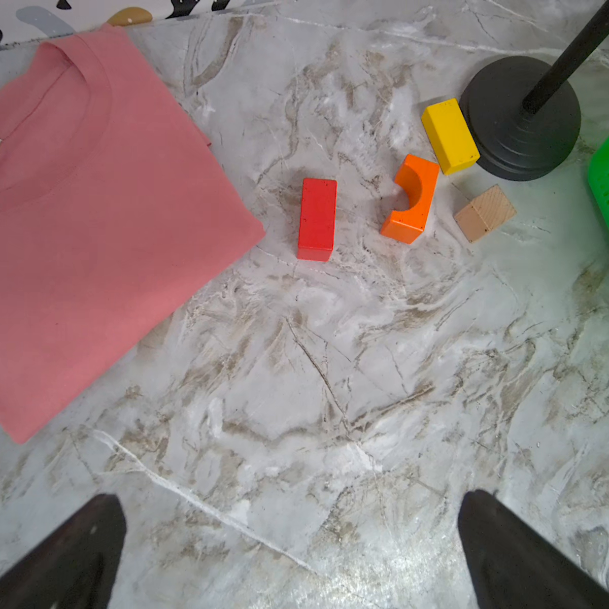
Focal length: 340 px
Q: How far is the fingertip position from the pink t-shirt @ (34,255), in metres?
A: 0.312
